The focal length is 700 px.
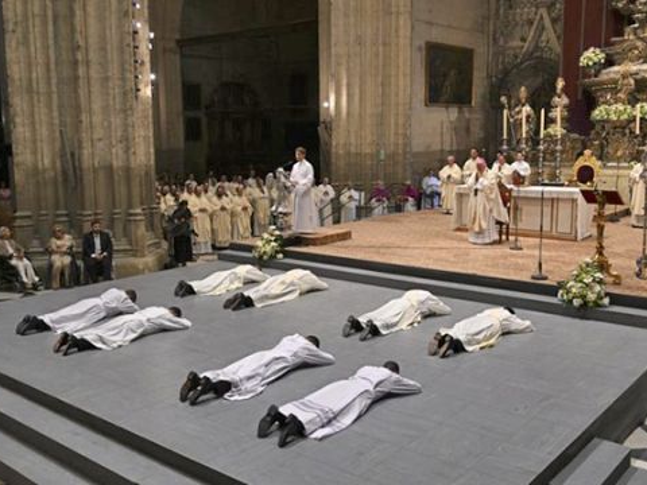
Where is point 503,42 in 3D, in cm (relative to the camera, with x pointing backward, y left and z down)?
(-2234, -580, -645)

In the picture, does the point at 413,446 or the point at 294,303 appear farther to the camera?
the point at 294,303

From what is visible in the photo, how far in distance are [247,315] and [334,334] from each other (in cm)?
144

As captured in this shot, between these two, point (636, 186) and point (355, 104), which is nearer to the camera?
point (636, 186)

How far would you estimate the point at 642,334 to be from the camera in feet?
25.1

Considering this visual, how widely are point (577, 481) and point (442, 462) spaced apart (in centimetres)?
94

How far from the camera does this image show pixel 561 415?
5.58 meters

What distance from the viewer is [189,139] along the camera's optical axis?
26064 mm

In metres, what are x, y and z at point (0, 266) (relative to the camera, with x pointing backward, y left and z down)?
(-12.04, 5.46, 0.40)

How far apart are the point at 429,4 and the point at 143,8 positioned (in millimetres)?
9824

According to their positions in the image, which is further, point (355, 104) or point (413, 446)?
point (355, 104)

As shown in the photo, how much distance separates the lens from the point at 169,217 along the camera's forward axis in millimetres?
14163

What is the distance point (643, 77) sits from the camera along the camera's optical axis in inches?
666

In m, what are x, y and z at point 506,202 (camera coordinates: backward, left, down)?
(-12.70, -3.35, -0.73)

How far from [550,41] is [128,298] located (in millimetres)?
17028

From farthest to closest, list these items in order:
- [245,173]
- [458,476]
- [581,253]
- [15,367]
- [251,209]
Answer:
[245,173], [251,209], [581,253], [15,367], [458,476]

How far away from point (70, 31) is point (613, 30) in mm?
14034

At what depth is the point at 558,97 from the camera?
17.2 meters

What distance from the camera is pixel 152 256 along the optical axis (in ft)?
43.8

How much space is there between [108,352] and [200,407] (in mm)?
2053

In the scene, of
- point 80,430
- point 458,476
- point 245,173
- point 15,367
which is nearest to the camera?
point 458,476

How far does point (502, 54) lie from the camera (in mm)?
22406

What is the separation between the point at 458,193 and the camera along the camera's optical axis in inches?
536
